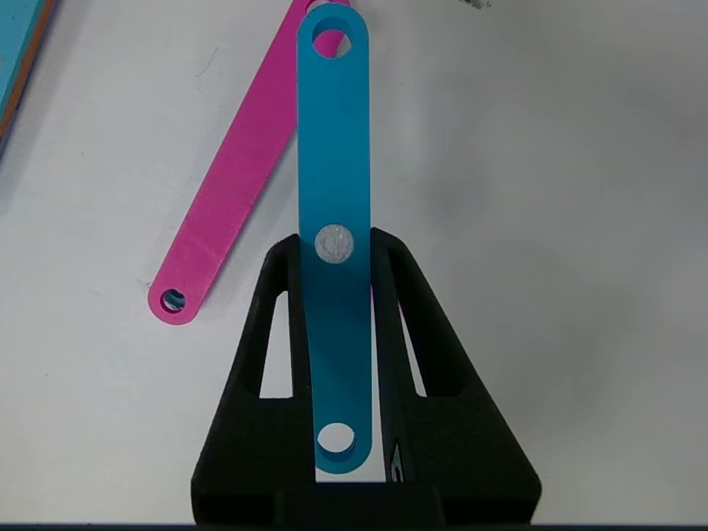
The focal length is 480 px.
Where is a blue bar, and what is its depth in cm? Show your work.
Pixel: (334, 131)
Edge pixels: (300, 239), (370, 236)
Apparent size = sqrt((370 - 300)^2 + (239 - 236)^2) = 70 px
Physical size: about 1.8 cm
Depth = focal length * physical size / apparent size = 480 * 1.8 / 70 = 12.3 cm
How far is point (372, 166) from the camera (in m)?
0.176
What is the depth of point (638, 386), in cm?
19.2
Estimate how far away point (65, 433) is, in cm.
20.9
